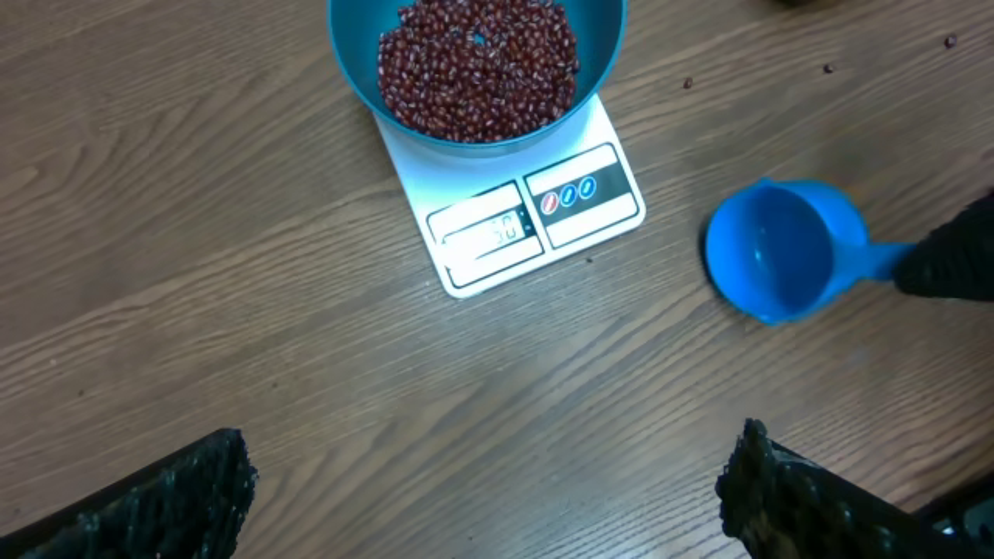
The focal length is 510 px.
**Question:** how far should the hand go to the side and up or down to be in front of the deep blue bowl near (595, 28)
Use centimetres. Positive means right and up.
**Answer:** 6.2, 7.6

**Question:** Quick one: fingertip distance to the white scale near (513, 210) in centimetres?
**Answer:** 27.1

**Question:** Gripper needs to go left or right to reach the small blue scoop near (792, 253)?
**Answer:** right

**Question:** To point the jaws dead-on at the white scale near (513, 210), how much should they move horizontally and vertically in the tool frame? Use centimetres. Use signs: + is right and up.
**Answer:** 1.0, -3.9

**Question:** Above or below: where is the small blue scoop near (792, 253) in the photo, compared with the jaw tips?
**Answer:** above

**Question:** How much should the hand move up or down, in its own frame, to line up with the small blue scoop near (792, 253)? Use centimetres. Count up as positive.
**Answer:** -5.4

